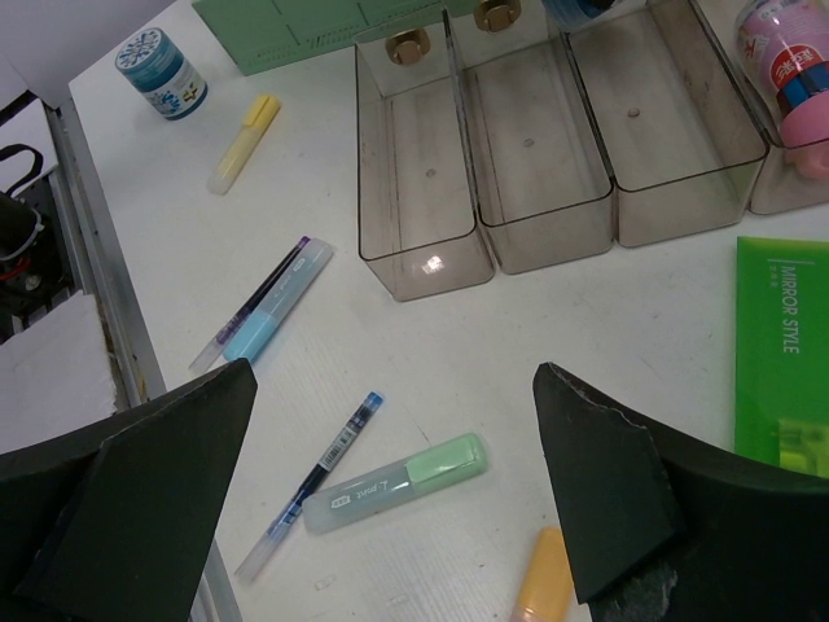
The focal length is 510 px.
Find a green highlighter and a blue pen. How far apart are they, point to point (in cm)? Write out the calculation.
Green highlighter: pixel (450, 463), depth ≈ 29.4 cm
Blue pen: pixel (257, 557), depth ≈ 32.1 cm
Offset in the image plane ≈ 13.9 cm
Depth offset = 32.1 - 29.4 = 2.7 cm
Distance = sqrt(offset in the image plane^2 + depth offset^2) = sqrt(13.9^2 + 2.7^2) = 14.2 cm
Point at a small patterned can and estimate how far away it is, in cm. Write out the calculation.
Pixel: (150, 61)
Opposite edges: (142, 94), (181, 55)
Span in the image = sqrt((181 - 142)^2 + (94 - 55)^2) = 55 px
Actual span ≈ 6.1 cm
Distance from the camera = focal length * actual span / span in the image = 510 * 6.1 / 55 = 56.6 cm
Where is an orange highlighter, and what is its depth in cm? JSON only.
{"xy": [545, 595], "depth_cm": 24.7}
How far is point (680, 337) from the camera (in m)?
0.296
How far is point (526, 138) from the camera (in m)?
0.397
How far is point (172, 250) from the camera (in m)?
0.481
